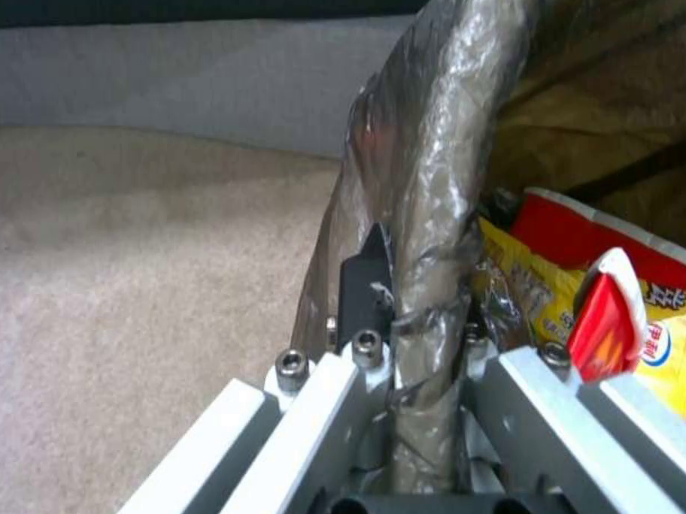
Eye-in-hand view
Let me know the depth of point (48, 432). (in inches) The camera sees point (48, 432) at a depth of 15.1 inches.
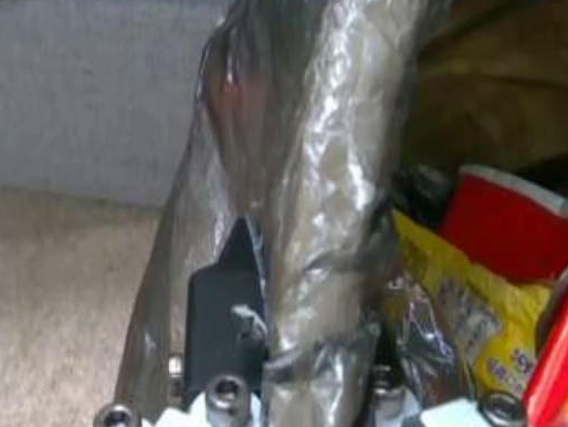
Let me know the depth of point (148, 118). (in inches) The camera sees point (148, 118) at a depth of 16.7 inches.
